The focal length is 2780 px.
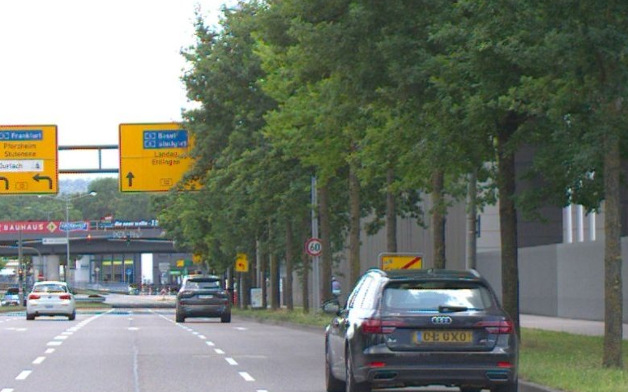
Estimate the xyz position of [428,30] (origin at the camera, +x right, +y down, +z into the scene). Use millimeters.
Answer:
(1733, -2496, 42450)

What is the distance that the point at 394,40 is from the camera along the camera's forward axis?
42.8m

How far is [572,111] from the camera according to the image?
1619 inches

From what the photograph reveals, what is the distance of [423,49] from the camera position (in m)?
42.0

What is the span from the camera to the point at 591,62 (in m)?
35.2

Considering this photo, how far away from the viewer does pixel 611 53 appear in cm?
3521

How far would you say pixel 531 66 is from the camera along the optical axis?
135 ft

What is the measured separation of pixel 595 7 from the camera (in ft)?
112

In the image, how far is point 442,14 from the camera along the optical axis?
4263 cm

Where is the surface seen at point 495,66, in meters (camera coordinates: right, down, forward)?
(2.67, -1.89, 41.31)

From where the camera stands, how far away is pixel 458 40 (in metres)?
43.6

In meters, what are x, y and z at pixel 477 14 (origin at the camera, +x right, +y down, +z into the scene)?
(2.47, -2.73, 42.37)
